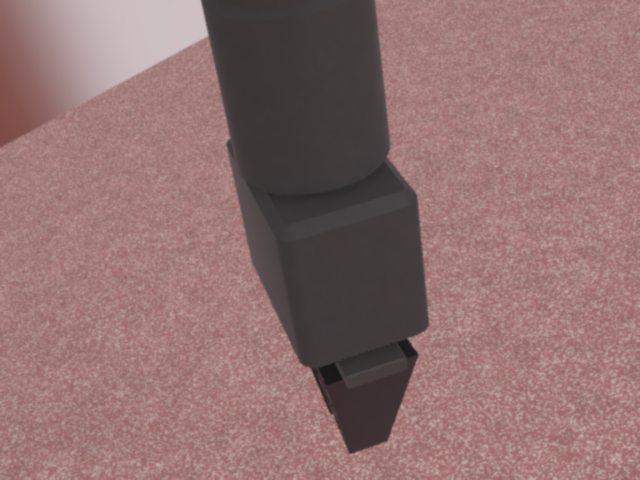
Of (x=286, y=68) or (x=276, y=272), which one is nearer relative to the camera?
(x=286, y=68)

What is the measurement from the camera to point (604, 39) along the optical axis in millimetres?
3272

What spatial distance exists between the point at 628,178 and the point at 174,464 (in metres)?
1.31

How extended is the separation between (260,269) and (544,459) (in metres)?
1.50

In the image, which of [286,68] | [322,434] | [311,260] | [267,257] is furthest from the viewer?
[322,434]

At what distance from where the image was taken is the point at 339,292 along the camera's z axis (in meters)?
0.33

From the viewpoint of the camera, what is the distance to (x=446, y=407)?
1.95m

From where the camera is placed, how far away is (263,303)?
8.081ft

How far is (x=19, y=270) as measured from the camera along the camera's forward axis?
9.866ft

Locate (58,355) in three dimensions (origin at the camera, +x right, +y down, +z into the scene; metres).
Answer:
(-0.661, 0.292, 2.522)

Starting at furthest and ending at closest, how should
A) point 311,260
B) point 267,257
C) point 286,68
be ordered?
point 267,257 > point 311,260 > point 286,68

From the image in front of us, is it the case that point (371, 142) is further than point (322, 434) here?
No

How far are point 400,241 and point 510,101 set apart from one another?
283.0 centimetres

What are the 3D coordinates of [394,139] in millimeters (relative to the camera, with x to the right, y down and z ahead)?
(229, -309, 3063)

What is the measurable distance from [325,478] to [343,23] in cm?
166.3

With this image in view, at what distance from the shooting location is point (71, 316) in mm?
2676

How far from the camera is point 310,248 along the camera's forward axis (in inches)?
12.37

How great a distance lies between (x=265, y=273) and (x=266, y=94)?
0.09 meters

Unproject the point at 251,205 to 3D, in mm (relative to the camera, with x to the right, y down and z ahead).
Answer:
(-24, -12, 346)

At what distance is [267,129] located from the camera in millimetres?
308

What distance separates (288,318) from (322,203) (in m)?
0.04

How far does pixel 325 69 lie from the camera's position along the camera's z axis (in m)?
0.29
